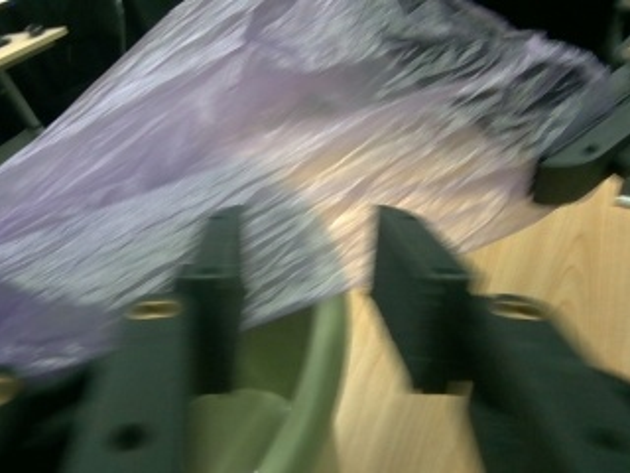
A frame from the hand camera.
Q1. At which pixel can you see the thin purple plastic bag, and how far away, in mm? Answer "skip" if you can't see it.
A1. <251, 119>, 137 millimeters

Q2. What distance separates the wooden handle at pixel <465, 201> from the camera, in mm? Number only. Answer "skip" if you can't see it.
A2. skip

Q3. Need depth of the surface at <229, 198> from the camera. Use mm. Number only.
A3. 119

